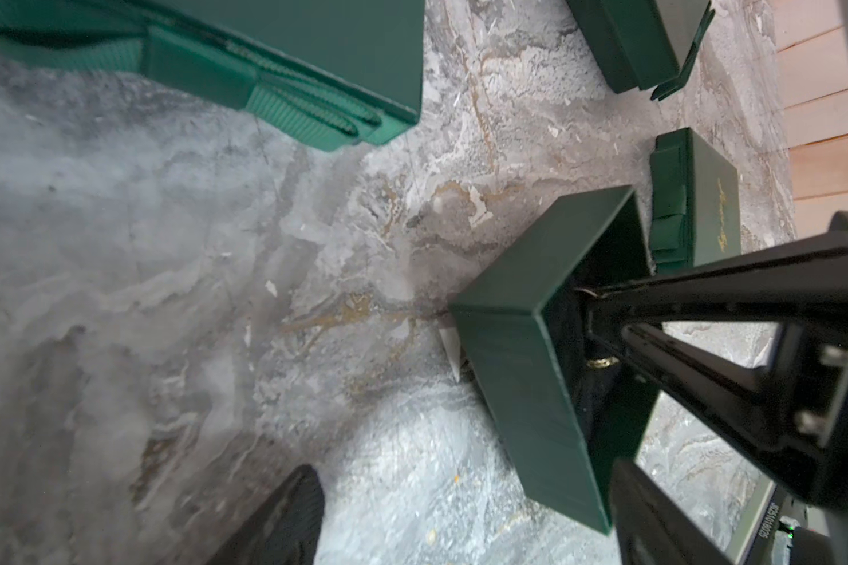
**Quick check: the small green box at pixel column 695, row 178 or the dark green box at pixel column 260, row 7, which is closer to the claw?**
The dark green box

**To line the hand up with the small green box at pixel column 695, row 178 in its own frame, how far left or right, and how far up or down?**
Right 5.2 inches, then up 1.1 inches

